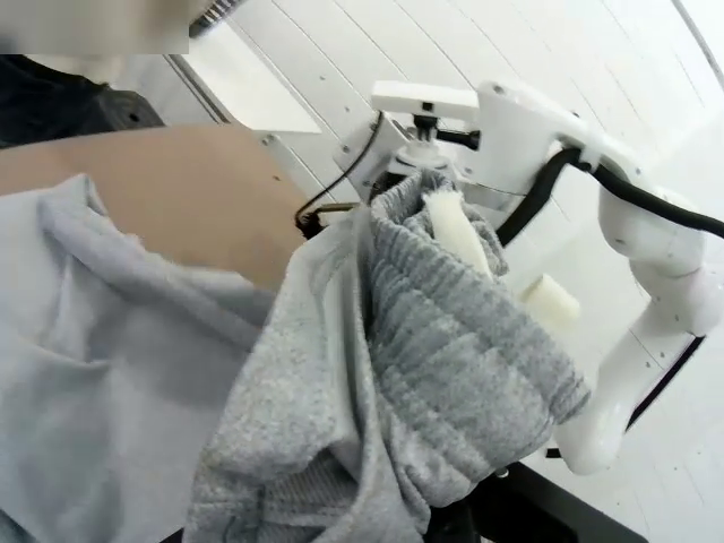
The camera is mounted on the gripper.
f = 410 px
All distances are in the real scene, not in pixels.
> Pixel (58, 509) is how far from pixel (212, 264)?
Around 0.300 m.
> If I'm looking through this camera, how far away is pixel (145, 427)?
Around 0.248 m.
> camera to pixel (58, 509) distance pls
Around 0.160 m.
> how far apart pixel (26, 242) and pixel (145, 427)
Around 0.169 m.
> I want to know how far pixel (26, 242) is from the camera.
Around 0.239 m.
